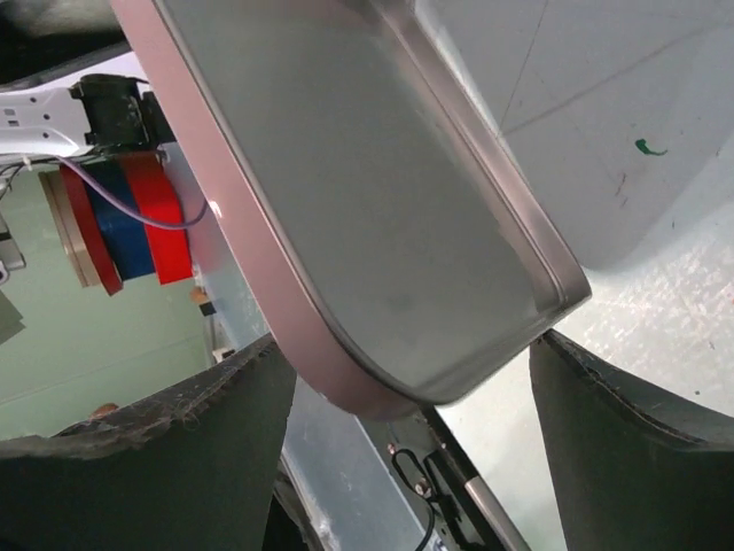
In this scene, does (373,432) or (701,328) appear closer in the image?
(701,328)

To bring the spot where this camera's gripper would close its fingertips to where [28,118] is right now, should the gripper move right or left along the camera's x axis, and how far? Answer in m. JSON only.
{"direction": "left", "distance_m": 0.343}

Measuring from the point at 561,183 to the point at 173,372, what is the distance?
6.368 ft

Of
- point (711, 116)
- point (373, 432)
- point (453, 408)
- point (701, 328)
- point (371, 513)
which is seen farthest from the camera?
point (371, 513)

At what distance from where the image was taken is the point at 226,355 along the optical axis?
3.214ft

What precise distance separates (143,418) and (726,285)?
183 millimetres

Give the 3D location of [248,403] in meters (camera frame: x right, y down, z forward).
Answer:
(-0.025, 0.027, 0.109)

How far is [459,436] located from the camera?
1.158 feet

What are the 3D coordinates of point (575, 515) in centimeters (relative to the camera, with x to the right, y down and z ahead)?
(4.5, 5.3, 10.3)

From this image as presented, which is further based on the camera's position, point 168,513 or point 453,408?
point 453,408

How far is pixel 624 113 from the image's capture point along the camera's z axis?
0.178m

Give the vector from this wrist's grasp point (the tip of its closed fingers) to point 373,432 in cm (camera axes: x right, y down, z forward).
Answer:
(-0.6, 13.4, 33.1)

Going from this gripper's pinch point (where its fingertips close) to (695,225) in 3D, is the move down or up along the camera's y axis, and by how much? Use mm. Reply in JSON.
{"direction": "up", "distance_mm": 36}

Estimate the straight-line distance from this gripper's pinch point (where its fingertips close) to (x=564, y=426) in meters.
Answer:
0.054

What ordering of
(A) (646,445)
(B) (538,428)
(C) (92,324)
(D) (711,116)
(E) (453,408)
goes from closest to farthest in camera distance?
(A) (646,445) < (D) (711,116) < (B) (538,428) < (E) (453,408) < (C) (92,324)

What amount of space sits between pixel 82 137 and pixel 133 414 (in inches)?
21.85

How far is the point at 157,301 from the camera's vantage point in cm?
176.4

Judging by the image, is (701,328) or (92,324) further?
(92,324)

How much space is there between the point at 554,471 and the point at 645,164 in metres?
0.122

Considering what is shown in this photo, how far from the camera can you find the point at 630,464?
0.076 meters

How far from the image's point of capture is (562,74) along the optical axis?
7.71 inches

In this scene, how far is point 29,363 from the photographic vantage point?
1632mm

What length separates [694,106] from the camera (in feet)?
0.512

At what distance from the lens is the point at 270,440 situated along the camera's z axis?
0.125 m

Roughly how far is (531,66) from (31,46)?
0.181m

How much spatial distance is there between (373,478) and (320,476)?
21.2 cm

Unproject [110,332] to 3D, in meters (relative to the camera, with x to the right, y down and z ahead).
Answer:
(-0.848, 0.189, 1.721)
